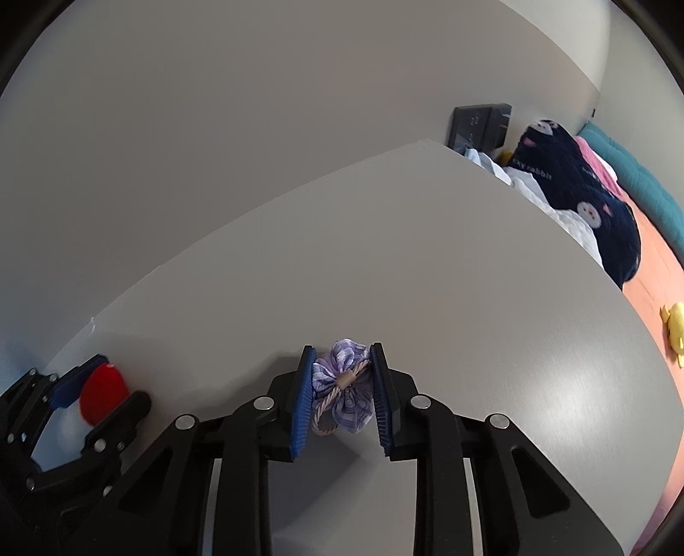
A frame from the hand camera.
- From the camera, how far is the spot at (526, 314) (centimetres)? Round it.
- 14 centimetres
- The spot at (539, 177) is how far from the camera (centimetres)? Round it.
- 29 centimetres
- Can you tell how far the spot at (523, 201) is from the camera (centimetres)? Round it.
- 20 centimetres
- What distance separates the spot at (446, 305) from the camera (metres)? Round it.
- 0.15 metres
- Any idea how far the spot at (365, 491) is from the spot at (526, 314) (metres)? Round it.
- 0.14 metres
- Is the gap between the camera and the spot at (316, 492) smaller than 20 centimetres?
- yes
